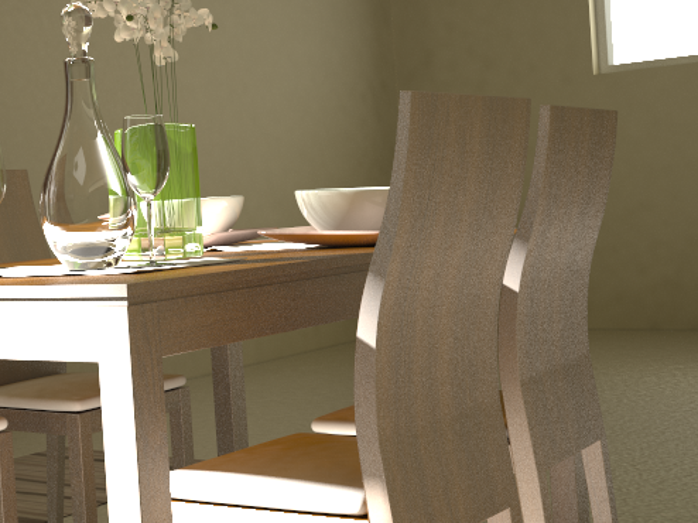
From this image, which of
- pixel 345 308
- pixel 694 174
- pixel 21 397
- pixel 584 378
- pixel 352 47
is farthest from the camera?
pixel 352 47

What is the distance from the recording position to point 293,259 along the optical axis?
6.52 ft

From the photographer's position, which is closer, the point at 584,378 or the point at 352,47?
the point at 584,378

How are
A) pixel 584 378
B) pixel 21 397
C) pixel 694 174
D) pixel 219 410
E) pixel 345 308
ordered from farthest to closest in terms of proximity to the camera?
pixel 694 174 > pixel 219 410 > pixel 21 397 > pixel 584 378 > pixel 345 308

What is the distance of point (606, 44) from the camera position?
300 inches

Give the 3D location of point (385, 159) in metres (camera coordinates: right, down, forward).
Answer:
(0.23, -0.67, 8.18)

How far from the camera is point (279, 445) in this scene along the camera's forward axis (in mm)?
2059

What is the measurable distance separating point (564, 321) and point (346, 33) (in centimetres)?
570

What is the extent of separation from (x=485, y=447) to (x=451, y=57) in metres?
6.37

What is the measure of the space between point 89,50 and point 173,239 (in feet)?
12.8

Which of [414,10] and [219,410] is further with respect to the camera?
[414,10]

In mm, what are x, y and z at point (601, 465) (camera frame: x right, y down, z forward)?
(482, 390, 2458)

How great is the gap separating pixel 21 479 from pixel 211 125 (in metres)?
2.91

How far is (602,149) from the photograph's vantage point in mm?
2368

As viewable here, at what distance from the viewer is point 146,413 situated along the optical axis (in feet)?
5.29

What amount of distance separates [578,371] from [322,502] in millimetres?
821

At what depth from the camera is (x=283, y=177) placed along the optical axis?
7.24 metres

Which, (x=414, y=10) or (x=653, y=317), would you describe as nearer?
(x=653, y=317)

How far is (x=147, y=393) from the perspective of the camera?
162cm

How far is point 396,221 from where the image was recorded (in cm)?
167

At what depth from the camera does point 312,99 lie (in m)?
7.51

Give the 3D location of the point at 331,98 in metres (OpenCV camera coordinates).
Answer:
(-0.11, -1.00, 7.68)

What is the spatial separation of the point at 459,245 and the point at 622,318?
5.97 m
